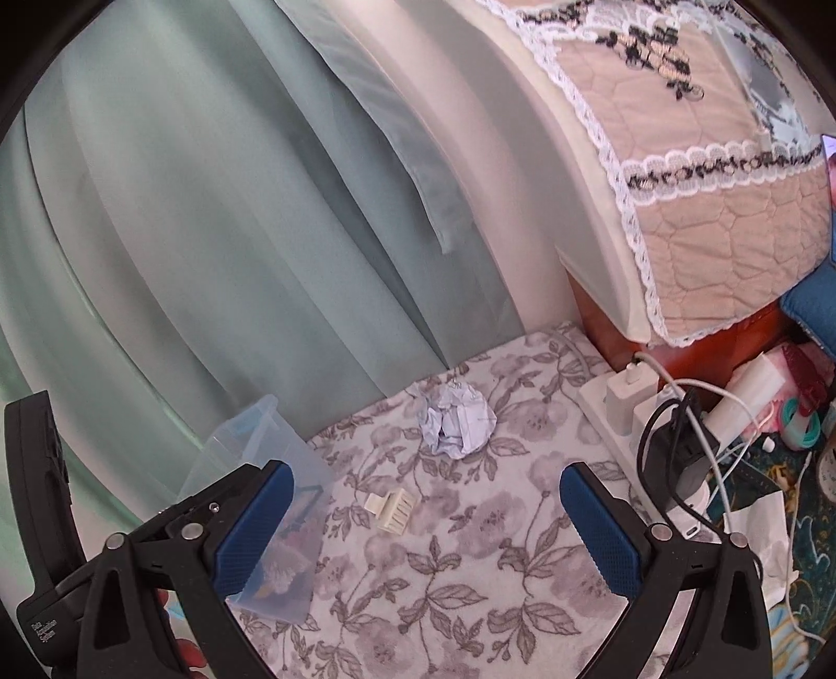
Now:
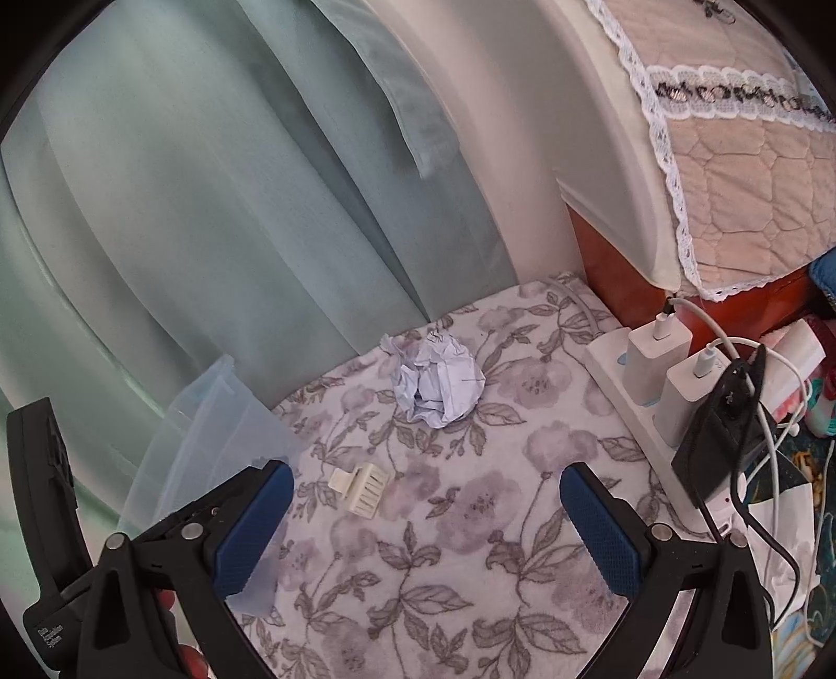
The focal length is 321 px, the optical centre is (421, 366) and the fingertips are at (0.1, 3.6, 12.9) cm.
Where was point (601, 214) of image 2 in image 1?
[588, 279]
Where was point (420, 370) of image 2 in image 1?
[443, 412]
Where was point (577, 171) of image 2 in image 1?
[569, 244]
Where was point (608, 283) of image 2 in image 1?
[600, 332]
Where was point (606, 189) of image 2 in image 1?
[591, 261]
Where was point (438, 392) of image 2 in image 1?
[458, 429]
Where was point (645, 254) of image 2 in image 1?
[621, 314]
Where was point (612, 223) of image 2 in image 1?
[596, 288]
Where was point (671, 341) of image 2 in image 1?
[640, 384]
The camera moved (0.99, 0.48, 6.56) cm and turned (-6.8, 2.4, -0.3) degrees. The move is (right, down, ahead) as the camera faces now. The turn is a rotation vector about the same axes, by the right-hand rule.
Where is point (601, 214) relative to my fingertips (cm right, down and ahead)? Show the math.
Match in image 1: (588, 279)
Lens distortion: too large to triangulate
Estimated depth ≈ 20.3 cm
Right of the camera ≈ 14.2 cm
Down from the camera ≈ -12.0 cm
From the fingertips = (right, down, depth) - fingertips = (14.2, -12.0, 20.3) - (0.1, 3.6, 12.9) = (14.1, -15.6, 7.4) cm
Between the fingers? no
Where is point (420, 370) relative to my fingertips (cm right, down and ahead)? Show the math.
Match in image 1: (443, 412)
Lens distortion: small
With the camera's turn undone = (443, 412) rotated by (6.8, -2.4, 0.3) degrees = (429, 374)
Shift in x = 429 - 420 = 9 px, too small to triangulate
Estimated depth ≈ 28.8 cm
Right of the camera = (x - centre x) · depth / focal length = (420 - 421) · 28.8 / 321 = -0.1 cm
Down from the camera = (y - centre y) · depth / focal length = (370 - 366) · 28.8 / 321 = 0.4 cm
From the fingertips = (right, down, depth) - fingertips = (-0.1, 0.4, 28.8) - (0.1, 3.6, 12.9) = (-0.2, -3.2, 15.9) cm
Between the fingers? no
